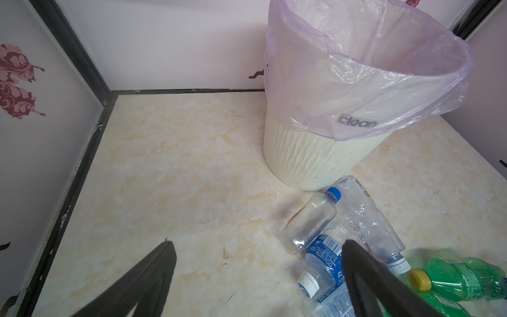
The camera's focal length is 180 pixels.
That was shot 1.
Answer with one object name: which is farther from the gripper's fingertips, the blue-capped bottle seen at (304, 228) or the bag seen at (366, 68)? the blue-capped bottle
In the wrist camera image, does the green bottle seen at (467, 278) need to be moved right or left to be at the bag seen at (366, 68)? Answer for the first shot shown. left
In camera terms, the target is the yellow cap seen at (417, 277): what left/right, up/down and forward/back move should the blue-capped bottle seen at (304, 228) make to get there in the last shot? 19.7 cm to the right, 7.6 cm down and 1.4 cm back
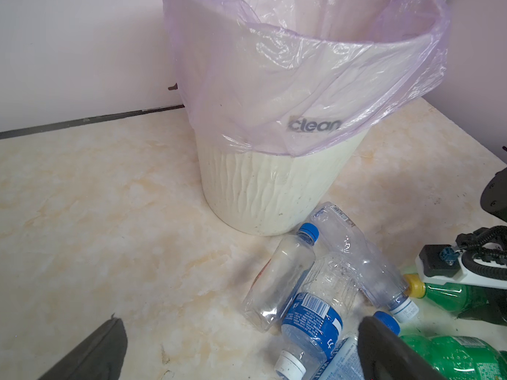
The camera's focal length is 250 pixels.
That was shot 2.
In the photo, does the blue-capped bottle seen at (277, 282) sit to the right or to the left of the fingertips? right
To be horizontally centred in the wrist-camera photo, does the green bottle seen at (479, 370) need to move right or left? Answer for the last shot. left
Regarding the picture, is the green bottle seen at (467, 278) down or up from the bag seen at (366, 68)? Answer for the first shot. down
